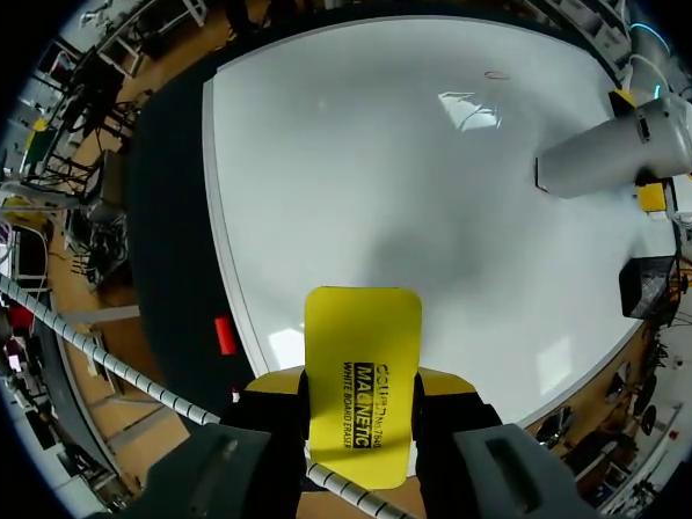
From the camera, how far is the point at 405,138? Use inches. 8.3 in
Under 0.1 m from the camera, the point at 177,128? no
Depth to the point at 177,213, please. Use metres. 0.236 m
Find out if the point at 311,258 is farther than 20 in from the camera no
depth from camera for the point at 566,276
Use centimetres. 18.6 cm
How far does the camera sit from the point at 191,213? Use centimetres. 23.3 cm
